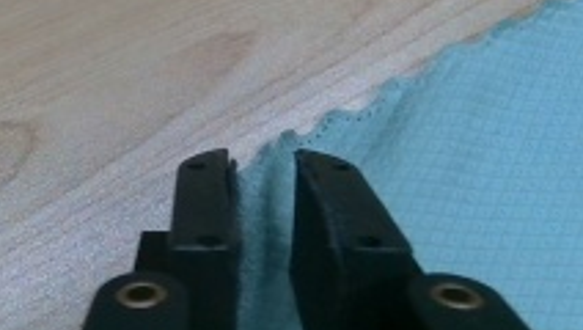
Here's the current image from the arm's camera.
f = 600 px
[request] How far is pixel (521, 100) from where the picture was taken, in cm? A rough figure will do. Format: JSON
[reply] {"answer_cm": 14}
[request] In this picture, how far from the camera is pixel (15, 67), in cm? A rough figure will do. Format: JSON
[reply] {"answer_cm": 12}
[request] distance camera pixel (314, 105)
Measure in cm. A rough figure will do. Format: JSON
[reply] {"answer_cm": 13}
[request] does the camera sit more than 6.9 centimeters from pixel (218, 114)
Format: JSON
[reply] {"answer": true}
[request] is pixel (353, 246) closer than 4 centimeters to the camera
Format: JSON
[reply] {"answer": false}
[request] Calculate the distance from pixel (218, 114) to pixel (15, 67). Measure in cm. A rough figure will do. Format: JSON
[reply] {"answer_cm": 5}
